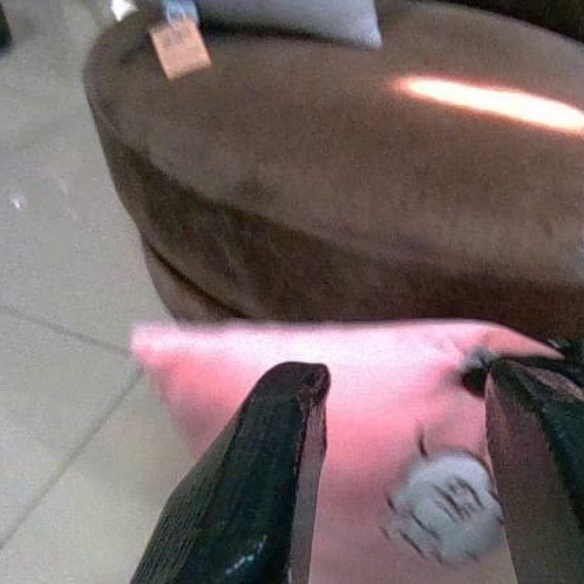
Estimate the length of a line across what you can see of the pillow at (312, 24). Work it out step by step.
Physical size: about 15.1 cm
Edge pixels: (221, 24), (377, 24)
Size in pixels = 377 - 221 = 156 px
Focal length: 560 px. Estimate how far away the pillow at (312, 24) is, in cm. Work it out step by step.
Distance = focal length * physical size / size in pixels = 560 * 15.1 / 156 = 54.2 cm
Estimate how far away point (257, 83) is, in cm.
49.1
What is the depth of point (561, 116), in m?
0.511
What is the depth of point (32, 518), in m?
0.613
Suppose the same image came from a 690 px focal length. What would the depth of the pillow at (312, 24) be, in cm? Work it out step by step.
Distance = focal length * physical size / size in pixels = 690 * 15.1 / 156 = 66.8 cm
